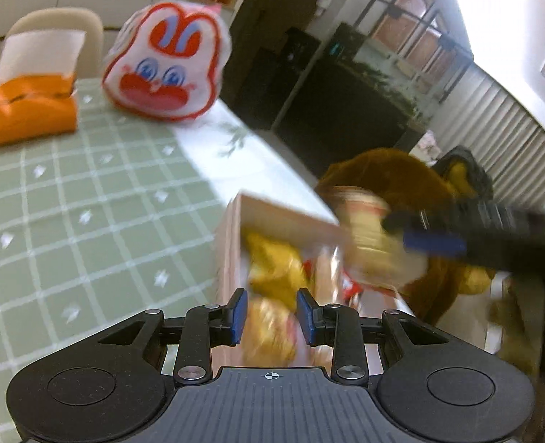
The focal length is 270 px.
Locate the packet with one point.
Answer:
[367, 243]

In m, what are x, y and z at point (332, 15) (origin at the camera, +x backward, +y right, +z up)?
(-1.676, 0.487, 1.665)

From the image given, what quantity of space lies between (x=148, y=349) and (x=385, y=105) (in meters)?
1.974

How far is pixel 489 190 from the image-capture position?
1679mm

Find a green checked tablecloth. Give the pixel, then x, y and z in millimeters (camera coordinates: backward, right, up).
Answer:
(71, 206), at (-236, -219, 18)

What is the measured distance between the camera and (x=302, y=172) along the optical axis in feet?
7.049

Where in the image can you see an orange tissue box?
(31,106)

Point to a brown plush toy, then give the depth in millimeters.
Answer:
(396, 178), 660 millimeters

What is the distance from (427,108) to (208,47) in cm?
186.2

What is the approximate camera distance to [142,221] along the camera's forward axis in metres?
0.273

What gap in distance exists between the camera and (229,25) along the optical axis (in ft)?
3.465

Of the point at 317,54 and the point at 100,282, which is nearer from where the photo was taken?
the point at 100,282

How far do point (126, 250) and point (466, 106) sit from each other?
15.474 ft

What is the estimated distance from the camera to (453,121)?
3397mm

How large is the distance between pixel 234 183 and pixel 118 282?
0.224m

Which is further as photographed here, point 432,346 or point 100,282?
point 100,282

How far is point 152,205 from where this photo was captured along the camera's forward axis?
0.294 meters

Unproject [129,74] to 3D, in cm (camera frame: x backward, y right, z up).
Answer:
(-33.4, -22.2, 23.1)

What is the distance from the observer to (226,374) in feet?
0.194

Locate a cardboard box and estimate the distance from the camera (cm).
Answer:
(230, 250), 23.5 cm

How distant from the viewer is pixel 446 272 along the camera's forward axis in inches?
21.19

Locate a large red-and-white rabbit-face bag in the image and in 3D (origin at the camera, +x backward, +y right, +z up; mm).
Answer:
[169,63], at (-344, -157, 245)

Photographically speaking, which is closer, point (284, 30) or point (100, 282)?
point (100, 282)
